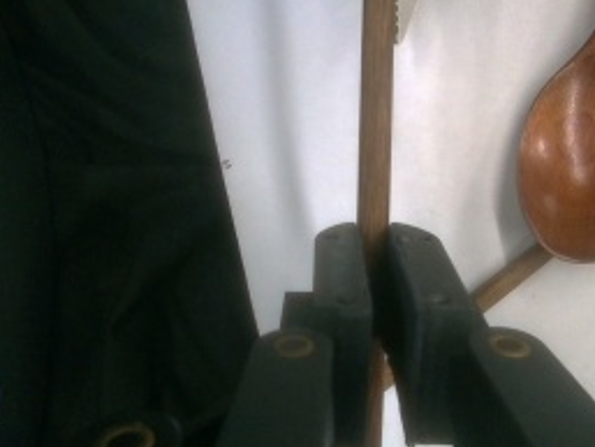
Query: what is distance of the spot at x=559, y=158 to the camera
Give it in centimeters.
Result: 14.1 cm
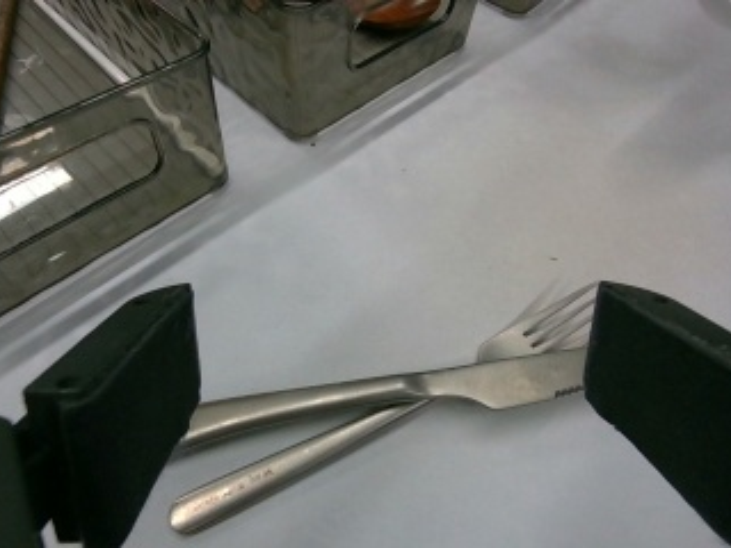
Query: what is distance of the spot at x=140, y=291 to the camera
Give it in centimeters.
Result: 21.4 cm
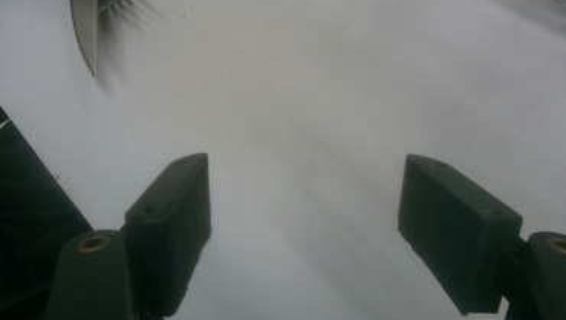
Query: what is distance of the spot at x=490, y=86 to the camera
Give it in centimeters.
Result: 17.0 cm
